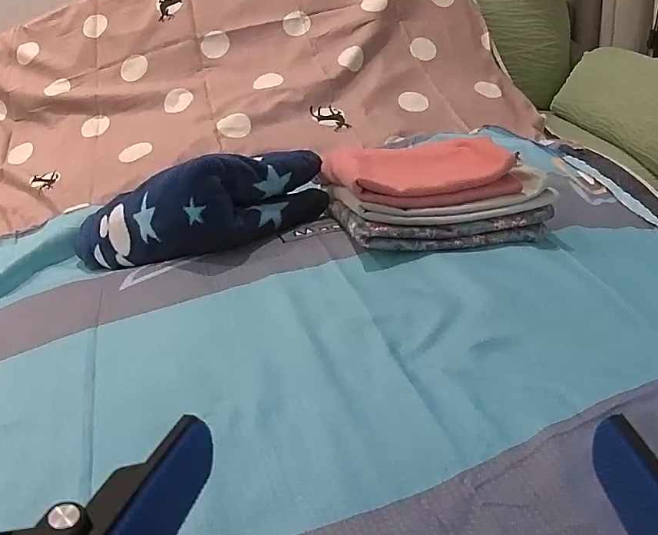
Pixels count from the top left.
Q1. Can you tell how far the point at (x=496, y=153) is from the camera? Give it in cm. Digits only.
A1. 47.9

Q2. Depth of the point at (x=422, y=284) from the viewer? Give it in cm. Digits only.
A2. 41.9

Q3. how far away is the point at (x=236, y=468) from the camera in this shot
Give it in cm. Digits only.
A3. 27.8

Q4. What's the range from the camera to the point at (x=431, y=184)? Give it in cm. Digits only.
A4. 46.2

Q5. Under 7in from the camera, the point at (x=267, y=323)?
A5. nope

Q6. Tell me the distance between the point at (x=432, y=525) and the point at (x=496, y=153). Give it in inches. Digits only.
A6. 15.2

